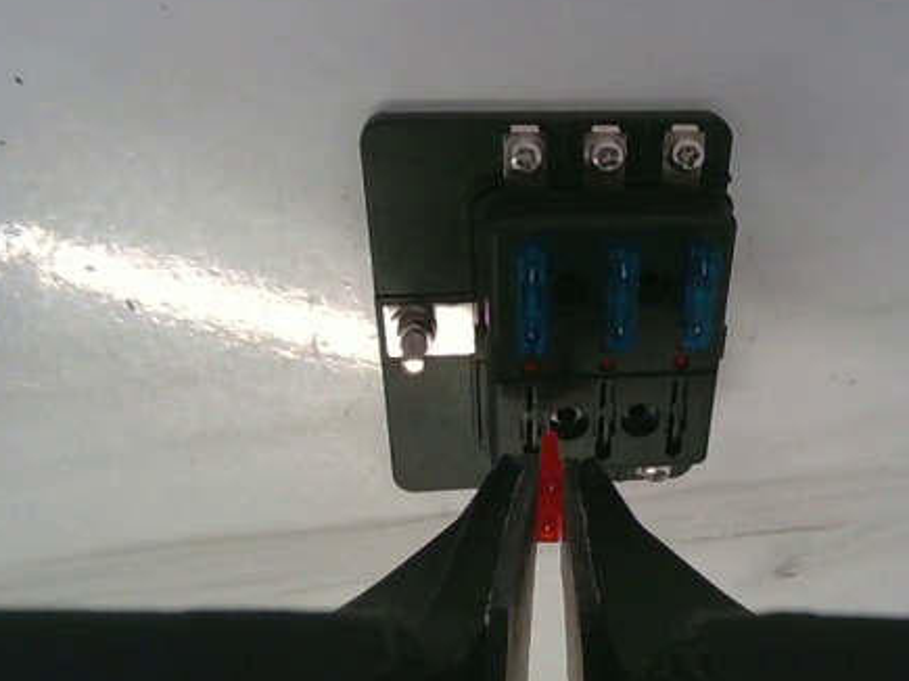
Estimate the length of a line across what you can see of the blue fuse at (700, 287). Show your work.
Physical span ≈ 2.0 cm
Opposite edges: (695, 350), (705, 244)
Apparent span = sqrt((705 - 695)^2 + (350 - 244)^2) = 106 px
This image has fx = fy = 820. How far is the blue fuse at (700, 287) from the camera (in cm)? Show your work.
Distance from the camera = focal length * physical span / apparent span = 820 * 2.0 / 106 = 15.5 cm
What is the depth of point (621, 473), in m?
0.183
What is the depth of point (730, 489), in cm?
20.8
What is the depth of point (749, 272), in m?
0.177
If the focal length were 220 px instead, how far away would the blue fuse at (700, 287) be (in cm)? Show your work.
Distance from the camera = focal length * physical span / apparent span = 220 * 2.0 / 106 = 4.2 cm
